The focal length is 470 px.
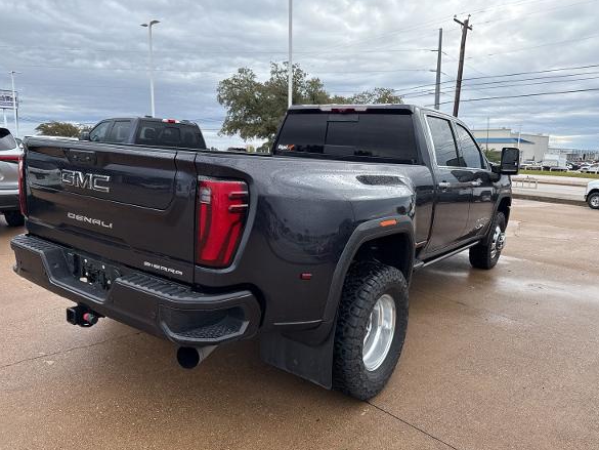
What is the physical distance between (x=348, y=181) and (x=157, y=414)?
68.1 inches

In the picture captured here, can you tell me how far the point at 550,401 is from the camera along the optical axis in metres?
3.04

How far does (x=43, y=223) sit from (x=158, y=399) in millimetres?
1330

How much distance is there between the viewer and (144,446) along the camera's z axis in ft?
7.95

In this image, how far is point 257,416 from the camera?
2750mm

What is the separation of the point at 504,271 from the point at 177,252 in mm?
5462

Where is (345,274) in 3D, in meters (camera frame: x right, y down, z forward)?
(0.24, 0.26, 2.51)

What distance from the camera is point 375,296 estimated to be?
9.04ft

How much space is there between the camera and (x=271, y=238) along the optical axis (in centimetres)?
221

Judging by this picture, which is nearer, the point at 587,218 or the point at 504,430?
the point at 504,430

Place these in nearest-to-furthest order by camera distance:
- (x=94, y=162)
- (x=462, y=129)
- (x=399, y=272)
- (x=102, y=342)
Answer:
(x=94, y=162), (x=399, y=272), (x=102, y=342), (x=462, y=129)

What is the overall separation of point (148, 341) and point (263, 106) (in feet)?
104

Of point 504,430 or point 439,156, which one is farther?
point 439,156

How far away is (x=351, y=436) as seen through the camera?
2594 mm

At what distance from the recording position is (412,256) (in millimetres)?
3265

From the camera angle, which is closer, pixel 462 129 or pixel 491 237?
pixel 462 129

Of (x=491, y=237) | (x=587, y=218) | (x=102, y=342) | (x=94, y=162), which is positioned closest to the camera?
(x=94, y=162)

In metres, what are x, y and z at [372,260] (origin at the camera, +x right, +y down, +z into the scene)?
(0.47, 0.23, 3.03)

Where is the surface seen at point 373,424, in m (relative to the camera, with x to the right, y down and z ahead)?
(0.42, 1.14, 2.70)

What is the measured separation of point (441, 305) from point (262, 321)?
300 centimetres

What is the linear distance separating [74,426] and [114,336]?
1202mm

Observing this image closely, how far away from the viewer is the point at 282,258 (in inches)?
88.7

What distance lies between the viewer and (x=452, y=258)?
708 cm
